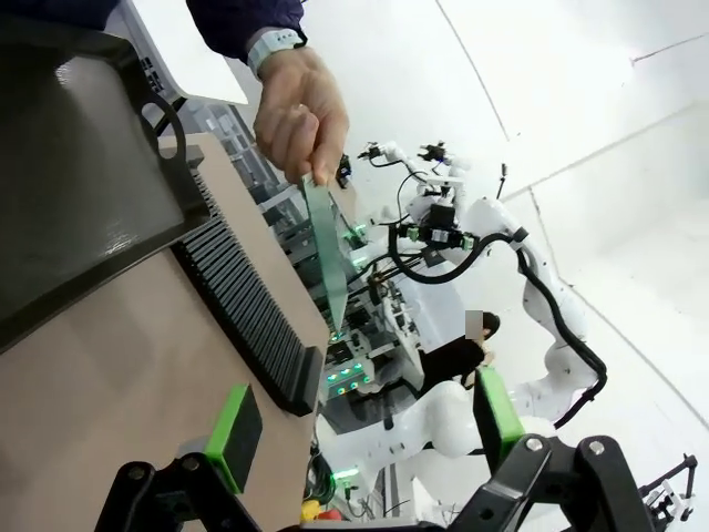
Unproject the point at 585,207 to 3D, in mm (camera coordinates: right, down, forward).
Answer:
(2807, -777, 4298)

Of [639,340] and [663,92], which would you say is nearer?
[639,340]

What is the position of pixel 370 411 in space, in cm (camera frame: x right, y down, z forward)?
(14.7, 131.4, 361.4)

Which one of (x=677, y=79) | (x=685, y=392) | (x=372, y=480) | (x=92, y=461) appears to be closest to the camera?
(x=92, y=461)

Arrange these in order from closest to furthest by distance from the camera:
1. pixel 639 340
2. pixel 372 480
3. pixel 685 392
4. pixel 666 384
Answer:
1. pixel 372 480
2. pixel 685 392
3. pixel 666 384
4. pixel 639 340

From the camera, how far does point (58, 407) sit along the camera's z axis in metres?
0.264

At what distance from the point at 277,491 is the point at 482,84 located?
4.327m

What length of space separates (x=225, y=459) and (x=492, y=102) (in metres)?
4.518

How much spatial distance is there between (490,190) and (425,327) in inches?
92.40

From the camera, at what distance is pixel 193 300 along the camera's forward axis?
543mm

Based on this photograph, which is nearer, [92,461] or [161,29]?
[92,461]

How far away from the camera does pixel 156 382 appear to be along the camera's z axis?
0.401m

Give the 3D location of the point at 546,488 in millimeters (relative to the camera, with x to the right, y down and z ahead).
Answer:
(56, 64, 97)

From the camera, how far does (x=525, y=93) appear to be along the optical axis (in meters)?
3.836

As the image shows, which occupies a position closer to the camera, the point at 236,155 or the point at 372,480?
the point at 372,480

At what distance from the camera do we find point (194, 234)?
23.19 inches

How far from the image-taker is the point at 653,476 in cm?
206.2

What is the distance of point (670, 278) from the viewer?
342.0cm

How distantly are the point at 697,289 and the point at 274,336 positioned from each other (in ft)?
14.304

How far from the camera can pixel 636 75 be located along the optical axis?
138.89 inches

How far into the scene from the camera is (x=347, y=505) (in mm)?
857

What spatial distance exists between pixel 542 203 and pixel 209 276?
14.861 ft

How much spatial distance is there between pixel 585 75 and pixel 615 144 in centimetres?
91.1
